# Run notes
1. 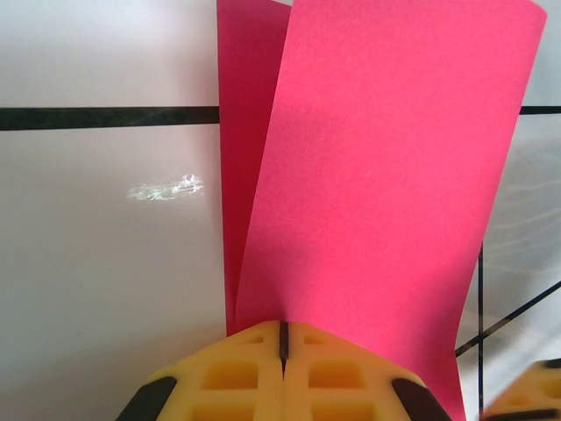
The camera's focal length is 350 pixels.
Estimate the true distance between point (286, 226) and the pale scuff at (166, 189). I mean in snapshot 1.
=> 33 mm
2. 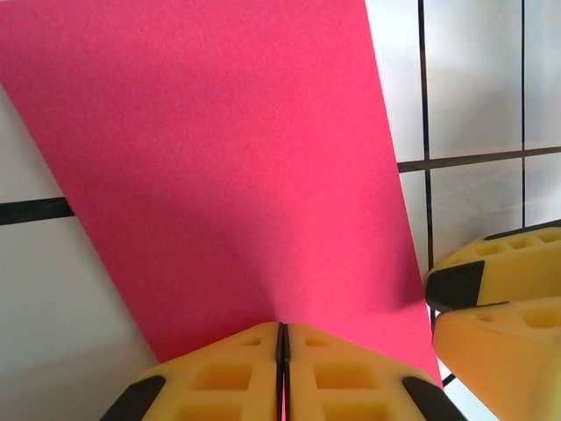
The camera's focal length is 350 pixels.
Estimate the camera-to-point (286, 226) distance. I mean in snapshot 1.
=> 93 mm
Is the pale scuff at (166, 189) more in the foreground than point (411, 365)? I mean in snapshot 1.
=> yes
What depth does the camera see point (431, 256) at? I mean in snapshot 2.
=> 147 mm
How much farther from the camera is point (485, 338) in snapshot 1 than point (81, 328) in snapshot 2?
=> 88 mm
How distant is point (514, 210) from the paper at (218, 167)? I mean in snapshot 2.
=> 184 mm
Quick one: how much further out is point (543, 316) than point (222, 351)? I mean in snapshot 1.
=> 120 mm
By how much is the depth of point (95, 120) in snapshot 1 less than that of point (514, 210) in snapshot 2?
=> 127 mm
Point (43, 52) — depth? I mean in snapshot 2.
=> 64 mm
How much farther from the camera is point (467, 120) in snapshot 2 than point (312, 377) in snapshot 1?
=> 88 mm
